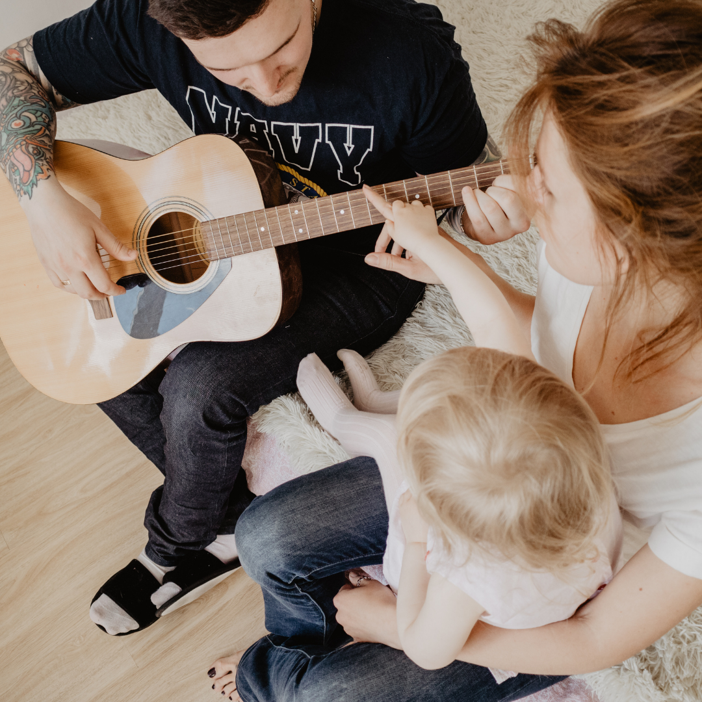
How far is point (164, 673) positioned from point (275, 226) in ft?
3.57

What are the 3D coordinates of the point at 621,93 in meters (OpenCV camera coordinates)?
(0.22, -0.21, 0.41)

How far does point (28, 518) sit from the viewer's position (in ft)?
4.36

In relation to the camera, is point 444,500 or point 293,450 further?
point 293,450

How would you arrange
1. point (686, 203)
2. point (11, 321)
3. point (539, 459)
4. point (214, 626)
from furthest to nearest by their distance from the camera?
point (214, 626)
point (11, 321)
point (539, 459)
point (686, 203)

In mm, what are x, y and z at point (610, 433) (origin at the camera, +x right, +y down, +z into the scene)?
(332, 106, 645)

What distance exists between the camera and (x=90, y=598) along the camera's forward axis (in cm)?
126

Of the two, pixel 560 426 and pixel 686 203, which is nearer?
pixel 686 203

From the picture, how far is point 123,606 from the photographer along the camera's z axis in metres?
1.14

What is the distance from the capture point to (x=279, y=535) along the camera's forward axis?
0.92 meters

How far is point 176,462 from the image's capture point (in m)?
1.01

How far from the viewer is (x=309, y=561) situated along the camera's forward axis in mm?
917

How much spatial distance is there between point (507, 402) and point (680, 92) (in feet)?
1.01

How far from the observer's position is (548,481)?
525 millimetres

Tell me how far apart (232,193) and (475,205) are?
430 mm

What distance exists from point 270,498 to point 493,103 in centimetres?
105

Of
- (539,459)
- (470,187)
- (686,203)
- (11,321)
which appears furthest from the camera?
(11,321)

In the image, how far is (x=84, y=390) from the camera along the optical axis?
3.32 feet

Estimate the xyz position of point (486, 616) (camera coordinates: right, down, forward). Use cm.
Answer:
(17, 34, 64)

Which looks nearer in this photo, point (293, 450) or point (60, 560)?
point (293, 450)

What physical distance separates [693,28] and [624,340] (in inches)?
13.9

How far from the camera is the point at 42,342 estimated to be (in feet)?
3.28

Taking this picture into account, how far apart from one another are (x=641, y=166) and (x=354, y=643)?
845 mm
